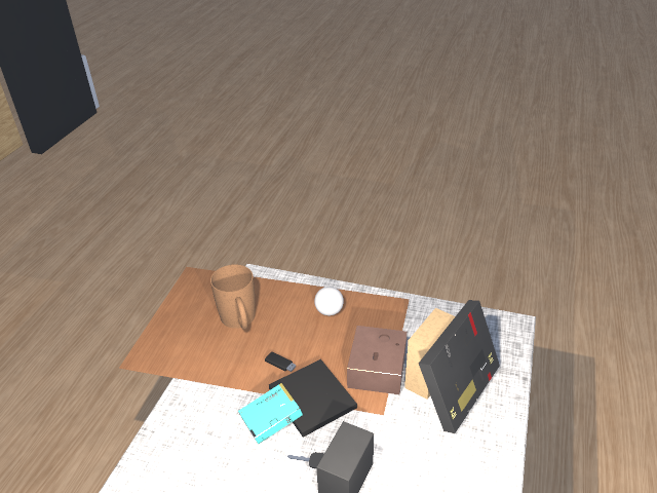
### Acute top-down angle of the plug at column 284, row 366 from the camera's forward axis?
56 degrees

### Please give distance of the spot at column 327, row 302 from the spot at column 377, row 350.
14 centimeters

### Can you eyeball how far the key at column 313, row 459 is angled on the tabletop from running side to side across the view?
12 degrees

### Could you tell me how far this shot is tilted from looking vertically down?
52 degrees

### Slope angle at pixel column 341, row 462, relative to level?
0 degrees

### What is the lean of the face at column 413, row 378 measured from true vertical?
0 degrees

